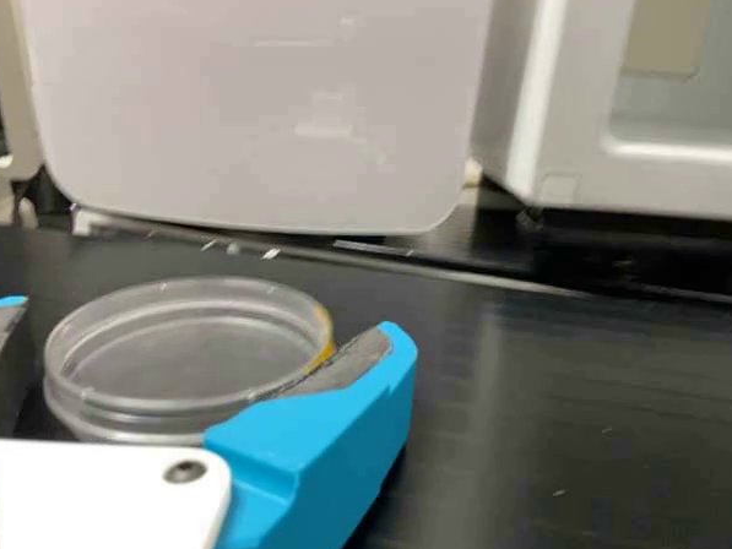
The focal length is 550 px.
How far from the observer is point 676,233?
1.018 feet

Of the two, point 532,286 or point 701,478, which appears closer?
point 701,478

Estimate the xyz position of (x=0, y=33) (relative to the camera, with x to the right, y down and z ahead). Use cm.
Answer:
(-29.2, -19.2, 43.8)

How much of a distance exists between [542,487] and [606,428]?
0.042 meters

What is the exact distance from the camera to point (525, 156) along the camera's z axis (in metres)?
0.320

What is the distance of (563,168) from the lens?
30.6cm

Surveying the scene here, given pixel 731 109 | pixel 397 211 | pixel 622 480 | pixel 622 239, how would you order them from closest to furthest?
pixel 622 480
pixel 622 239
pixel 397 211
pixel 731 109

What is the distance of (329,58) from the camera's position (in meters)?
0.322

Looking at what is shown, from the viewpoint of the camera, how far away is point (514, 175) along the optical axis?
339mm

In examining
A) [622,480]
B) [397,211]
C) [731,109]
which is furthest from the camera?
[731,109]

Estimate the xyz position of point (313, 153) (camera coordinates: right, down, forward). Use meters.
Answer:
(-0.033, -0.075, 0.346)

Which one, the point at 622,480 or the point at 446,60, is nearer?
the point at 622,480

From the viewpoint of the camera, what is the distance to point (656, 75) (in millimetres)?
532

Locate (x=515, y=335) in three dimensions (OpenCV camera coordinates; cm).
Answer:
(6.6, 2.7, 24.7)

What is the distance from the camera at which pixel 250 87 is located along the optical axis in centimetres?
33.0

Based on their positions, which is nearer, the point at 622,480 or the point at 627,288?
the point at 622,480

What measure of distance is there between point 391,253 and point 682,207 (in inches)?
6.57

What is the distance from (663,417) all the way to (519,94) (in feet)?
0.682

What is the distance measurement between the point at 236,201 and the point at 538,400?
236 millimetres

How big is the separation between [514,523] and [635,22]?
51.9 cm

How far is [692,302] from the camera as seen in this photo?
0.313 meters

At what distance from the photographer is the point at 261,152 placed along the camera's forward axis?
0.346m

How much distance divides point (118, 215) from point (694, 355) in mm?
349
